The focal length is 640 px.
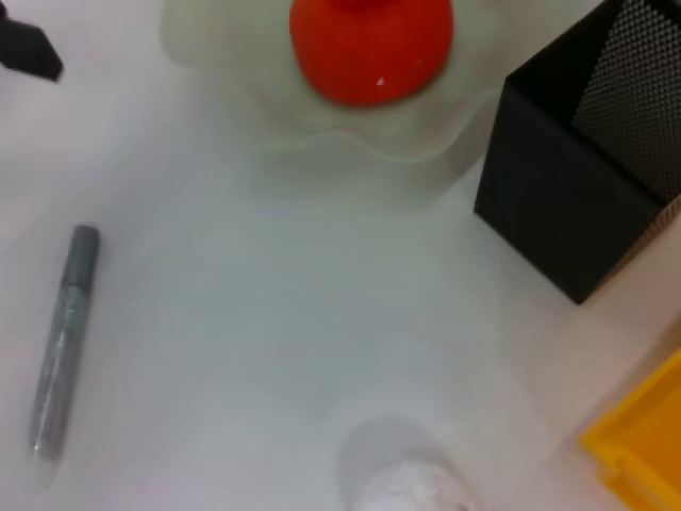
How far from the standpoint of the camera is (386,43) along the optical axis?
326 millimetres

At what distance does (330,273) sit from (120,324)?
4.30 inches

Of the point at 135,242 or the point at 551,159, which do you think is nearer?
the point at 551,159

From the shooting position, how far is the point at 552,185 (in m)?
0.256

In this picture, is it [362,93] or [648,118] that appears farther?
[362,93]

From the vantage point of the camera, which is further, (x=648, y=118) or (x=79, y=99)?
(x=79, y=99)

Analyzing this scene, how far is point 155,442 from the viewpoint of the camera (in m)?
0.305

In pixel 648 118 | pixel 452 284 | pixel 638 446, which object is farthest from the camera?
pixel 452 284

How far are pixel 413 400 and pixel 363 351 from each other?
0.109 ft

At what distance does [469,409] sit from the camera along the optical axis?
0.300 m

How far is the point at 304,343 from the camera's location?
1.043 ft

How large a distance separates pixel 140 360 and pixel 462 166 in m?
0.194

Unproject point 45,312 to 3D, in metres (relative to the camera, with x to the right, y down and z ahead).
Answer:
(-0.156, 0.028, 0.335)

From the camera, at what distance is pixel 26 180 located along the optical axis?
36.7cm

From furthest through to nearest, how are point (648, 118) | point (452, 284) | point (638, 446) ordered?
point (452, 284)
point (648, 118)
point (638, 446)

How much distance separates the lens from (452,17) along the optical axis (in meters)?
0.350

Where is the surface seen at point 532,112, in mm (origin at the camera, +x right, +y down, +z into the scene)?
(67, -53, 235)

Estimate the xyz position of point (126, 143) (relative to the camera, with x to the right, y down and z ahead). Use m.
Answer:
(-0.127, -0.065, 0.371)

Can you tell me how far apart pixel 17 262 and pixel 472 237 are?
0.241 meters

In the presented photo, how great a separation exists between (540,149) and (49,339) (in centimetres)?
24.4

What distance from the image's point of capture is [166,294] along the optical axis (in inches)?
13.14

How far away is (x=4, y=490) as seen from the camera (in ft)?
0.992

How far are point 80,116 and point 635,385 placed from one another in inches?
13.06
